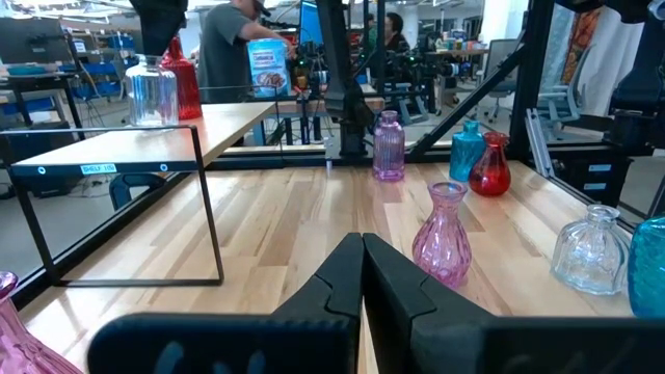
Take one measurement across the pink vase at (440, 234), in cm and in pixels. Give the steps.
Actual size ≈ 4.9 cm
Opposite edges: (417, 234), (466, 234)
Apparent size = 466 − 417 = 49 px
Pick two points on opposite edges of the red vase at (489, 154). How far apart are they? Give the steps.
Actual size ≈ 11.0 cm
Opposite edges: (489, 132), (489, 195)
Apparent size = 195 − 132 = 63 px
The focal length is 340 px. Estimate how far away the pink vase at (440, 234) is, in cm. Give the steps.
Depth = focal length × actual size / apparent size = 340 × 4.9 / 49 = 34.0 cm
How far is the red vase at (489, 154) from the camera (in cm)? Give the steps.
Depth = focal length × actual size / apparent size = 340 × 11.0 / 63 = 59.4 cm
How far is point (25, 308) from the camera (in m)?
0.361
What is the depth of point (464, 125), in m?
0.641
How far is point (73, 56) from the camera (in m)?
3.599
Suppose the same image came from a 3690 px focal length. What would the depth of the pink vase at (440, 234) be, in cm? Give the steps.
Depth = focal length × actual size / apparent size = 3690 × 4.9 / 49 = 369.0 cm
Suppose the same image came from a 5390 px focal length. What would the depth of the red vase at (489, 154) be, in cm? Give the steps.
Depth = focal length × actual size / apparent size = 5390 × 11.0 / 63 = 941.1 cm
